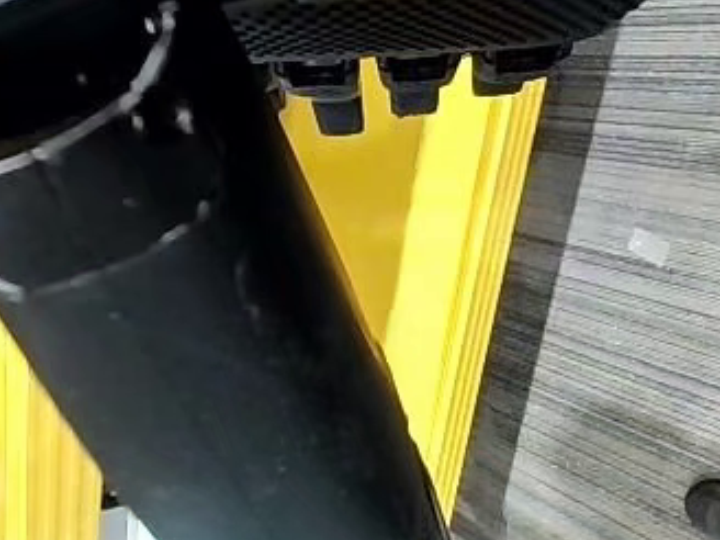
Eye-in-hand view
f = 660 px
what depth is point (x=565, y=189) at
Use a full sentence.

Along the camera's viewing axis, point (x=565, y=189) is 75.5 cm out.

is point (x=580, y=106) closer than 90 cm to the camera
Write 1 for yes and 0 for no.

1

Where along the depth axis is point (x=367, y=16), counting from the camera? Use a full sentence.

Point (x=367, y=16) lies at roughly 7.3 cm from the camera.

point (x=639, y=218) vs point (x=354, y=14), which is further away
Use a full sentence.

Between point (x=639, y=218) and point (x=354, y=14), the greater distance from the camera belongs to point (x=639, y=218).

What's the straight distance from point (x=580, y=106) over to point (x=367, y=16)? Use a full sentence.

In the real scene, point (x=580, y=106) and point (x=367, y=16) are separated by 72.4 cm, point to point.

